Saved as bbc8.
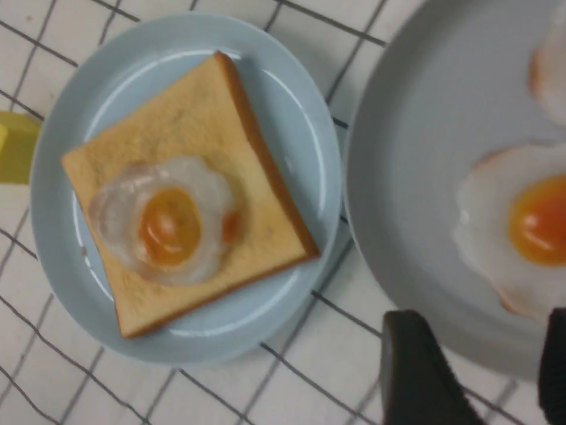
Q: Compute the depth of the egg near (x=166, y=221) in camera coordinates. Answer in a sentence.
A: The egg near (x=166, y=221) lies at roughly 26.1 centimetres from the camera.
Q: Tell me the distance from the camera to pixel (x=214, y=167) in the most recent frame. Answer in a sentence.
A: Judging by eye, pixel (x=214, y=167) in the most recent frame is 25.8 centimetres from the camera.
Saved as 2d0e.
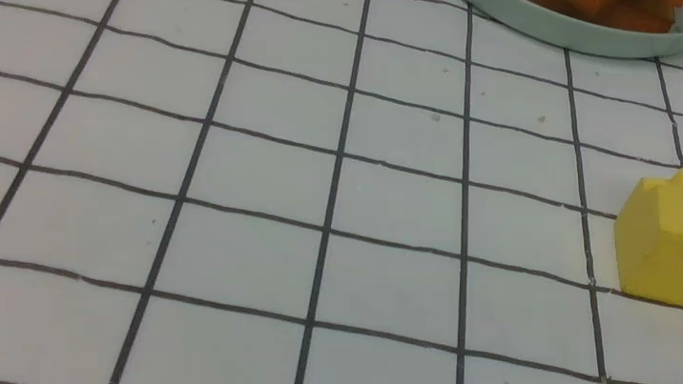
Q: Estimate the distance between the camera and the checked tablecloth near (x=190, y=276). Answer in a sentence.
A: The range from the camera to the checked tablecloth near (x=190, y=276) is 27.6 centimetres.
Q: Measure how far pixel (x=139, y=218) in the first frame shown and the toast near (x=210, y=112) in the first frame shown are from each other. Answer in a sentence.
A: Pixel (x=139, y=218) in the first frame shown and the toast near (x=210, y=112) in the first frame shown are 6.6 centimetres apart.
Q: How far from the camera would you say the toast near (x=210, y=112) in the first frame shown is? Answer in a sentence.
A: Looking through the camera, the toast near (x=210, y=112) in the first frame shown is about 25.9 centimetres away.
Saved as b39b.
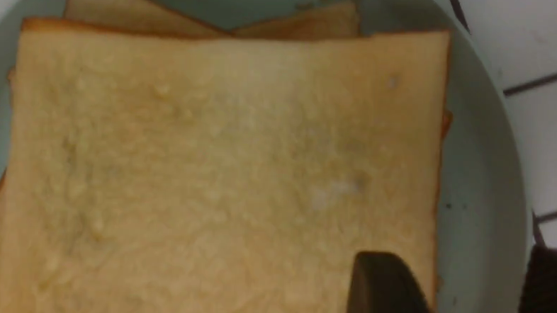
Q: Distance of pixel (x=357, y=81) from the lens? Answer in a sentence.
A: The distance between the lens and pixel (x=357, y=81) is 19.1 centimetres.
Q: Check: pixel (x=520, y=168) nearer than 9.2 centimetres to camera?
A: nope
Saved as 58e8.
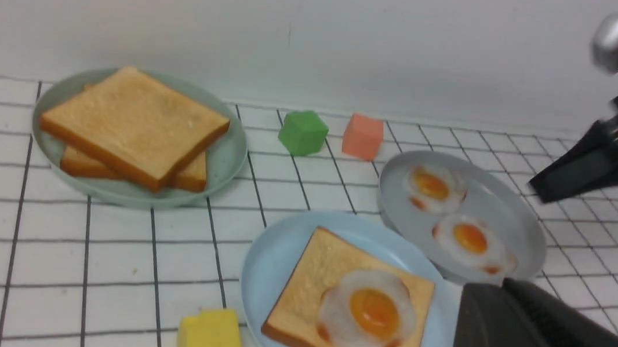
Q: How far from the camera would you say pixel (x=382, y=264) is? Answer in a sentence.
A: The camera is separated from pixel (x=382, y=264) by 44.2 centimetres.
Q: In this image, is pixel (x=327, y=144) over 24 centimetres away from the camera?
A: yep
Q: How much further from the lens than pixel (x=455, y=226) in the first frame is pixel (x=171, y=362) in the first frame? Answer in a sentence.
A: Subtracting the depth of pixel (x=455, y=226) in the first frame from that of pixel (x=171, y=362) in the first frame gives 4.4 centimetres.
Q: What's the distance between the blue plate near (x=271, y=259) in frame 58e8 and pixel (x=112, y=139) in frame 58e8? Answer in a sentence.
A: As the crow flies, the blue plate near (x=271, y=259) in frame 58e8 to pixel (x=112, y=139) in frame 58e8 is 17.1 centimetres.
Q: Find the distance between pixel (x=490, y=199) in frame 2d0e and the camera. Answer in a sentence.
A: Relative to the camera, pixel (x=490, y=199) in frame 2d0e sits at a depth of 33.7 centimetres.
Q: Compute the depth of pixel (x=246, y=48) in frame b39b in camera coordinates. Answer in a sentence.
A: The distance from the camera to pixel (x=246, y=48) in frame b39b is 19.4 centimetres.
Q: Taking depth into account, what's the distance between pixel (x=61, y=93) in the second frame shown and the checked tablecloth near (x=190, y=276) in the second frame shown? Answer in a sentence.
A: The segment joining pixel (x=61, y=93) in the second frame shown and the checked tablecloth near (x=190, y=276) in the second frame shown has a length of 9.7 centimetres.
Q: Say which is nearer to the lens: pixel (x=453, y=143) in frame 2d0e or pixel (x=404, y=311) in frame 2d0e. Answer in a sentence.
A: When pixel (x=453, y=143) in frame 2d0e and pixel (x=404, y=311) in frame 2d0e are compared by distance to the camera, the closer is pixel (x=404, y=311) in frame 2d0e.
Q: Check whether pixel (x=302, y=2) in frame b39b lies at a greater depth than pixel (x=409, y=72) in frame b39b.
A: yep
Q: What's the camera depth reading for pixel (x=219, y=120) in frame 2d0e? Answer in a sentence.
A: Pixel (x=219, y=120) in frame 2d0e sits 33.6 centimetres from the camera.
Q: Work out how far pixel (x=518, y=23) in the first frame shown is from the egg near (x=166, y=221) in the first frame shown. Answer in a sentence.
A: The actual distance between pixel (x=518, y=23) in the first frame shown and the egg near (x=166, y=221) in the first frame shown is close to 17.6 centimetres.
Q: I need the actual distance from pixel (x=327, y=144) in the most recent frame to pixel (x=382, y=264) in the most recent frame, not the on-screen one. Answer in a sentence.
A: The distance of pixel (x=327, y=144) in the most recent frame from pixel (x=382, y=264) in the most recent frame is about 19.8 centimetres.
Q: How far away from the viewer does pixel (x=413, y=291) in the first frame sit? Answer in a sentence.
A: The distance from the camera to pixel (x=413, y=291) in the first frame is 23.3 centimetres.
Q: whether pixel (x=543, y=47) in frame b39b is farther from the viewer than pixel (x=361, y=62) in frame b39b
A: yep
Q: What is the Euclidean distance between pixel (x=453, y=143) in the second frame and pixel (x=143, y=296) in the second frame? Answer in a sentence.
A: The actual distance between pixel (x=453, y=143) in the second frame and pixel (x=143, y=296) in the second frame is close to 15.0 centimetres.
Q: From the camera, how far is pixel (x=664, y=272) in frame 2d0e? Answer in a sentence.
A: From the lens, pixel (x=664, y=272) in frame 2d0e is about 29.7 centimetres away.
